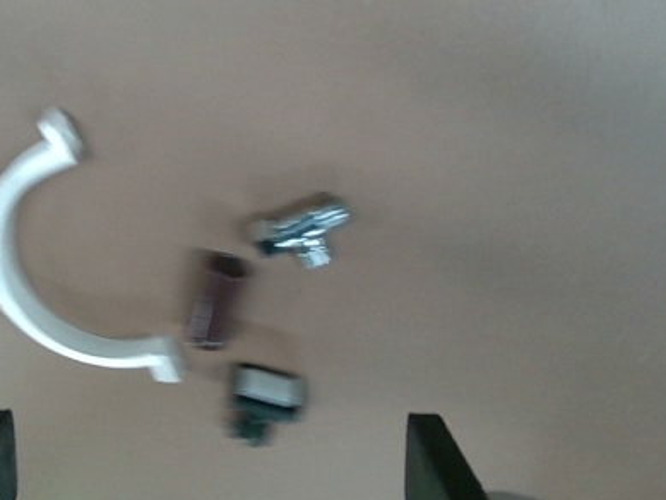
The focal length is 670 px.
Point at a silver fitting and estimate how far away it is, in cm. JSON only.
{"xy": [298, 226], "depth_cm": 41.3}
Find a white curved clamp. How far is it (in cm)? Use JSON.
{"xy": [59, 153], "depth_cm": 40.3}
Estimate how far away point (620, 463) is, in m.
0.500
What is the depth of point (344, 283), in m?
0.448
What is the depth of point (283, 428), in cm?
50.2
